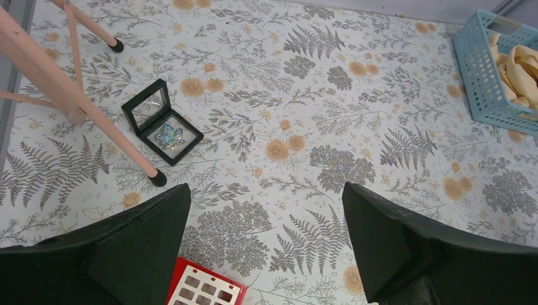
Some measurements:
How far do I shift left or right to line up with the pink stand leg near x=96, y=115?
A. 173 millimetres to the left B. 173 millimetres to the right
A
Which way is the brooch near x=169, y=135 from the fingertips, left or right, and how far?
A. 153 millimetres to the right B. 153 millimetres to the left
B
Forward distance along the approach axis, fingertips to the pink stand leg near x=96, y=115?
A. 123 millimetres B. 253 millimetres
A
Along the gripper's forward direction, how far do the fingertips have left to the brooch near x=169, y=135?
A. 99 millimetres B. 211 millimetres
B
